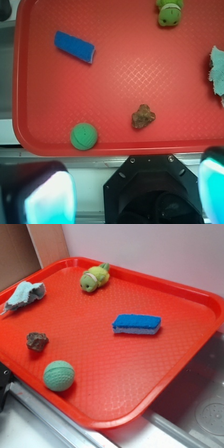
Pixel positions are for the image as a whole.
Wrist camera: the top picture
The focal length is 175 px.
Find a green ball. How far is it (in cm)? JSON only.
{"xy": [84, 136], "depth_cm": 25.3}
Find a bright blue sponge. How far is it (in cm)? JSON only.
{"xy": [74, 46], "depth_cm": 27.2}
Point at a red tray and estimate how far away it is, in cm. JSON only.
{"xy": [31, 140], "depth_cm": 27.2}
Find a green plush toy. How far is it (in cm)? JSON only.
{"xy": [170, 6], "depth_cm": 26.1}
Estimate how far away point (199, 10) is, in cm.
29.6
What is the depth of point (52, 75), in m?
0.284
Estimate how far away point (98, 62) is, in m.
0.287
